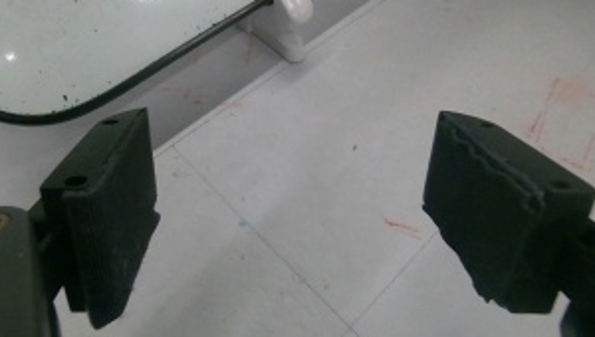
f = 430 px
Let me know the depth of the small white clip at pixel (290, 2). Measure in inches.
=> 6.6
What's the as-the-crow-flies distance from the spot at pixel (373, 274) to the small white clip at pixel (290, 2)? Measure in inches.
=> 4.2
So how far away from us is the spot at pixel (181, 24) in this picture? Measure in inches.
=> 5.9
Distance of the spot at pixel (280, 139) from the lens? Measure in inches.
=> 6.8
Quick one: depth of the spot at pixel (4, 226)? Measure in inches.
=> 2.8
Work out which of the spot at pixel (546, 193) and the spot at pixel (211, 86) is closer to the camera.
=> spot at pixel (546, 193)
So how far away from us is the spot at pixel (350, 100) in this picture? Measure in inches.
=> 7.4
